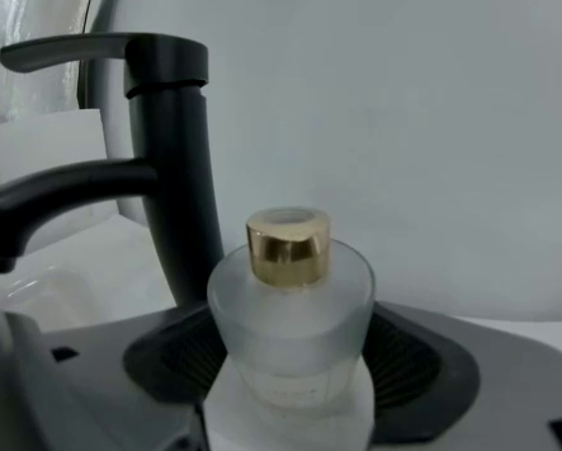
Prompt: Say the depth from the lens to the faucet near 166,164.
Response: 7.3 cm

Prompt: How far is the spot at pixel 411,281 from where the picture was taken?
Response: 13.5 cm

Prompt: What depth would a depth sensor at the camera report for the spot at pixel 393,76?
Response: 9.3 cm

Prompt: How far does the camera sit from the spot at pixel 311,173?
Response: 14.8 cm

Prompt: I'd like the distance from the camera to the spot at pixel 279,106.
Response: 14.0 cm

